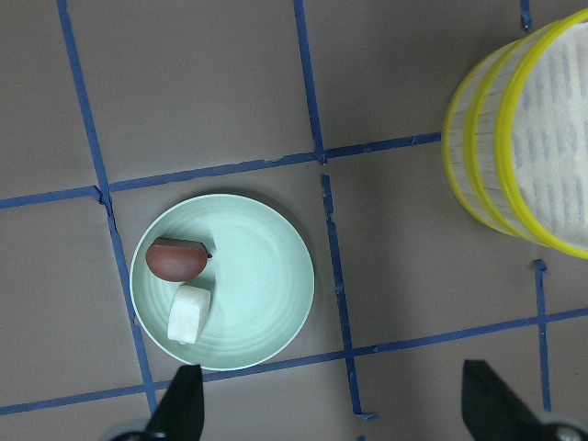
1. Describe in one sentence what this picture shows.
A pale round plate holding a reddish-brown object and a white object sits near a white cylindrical item with yellow bands, with dark gripper fingers at the bottom edge.
2. What's the depth of the point at 189,313 in this frame? Answer in a sentence.
Judging by eye, the point at 189,313 is 0.451 metres from the camera.
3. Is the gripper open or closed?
It is open.
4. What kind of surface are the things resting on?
They are on a flat grey surface marked with a grid of blue lines.
5. Along the viewing direction, how far away is the brown bun at 176,260? Answer in a sentence.
From the lens, the brown bun at 176,260 is about 0.450 metres away.
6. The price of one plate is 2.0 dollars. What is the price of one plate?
2.0 dollars
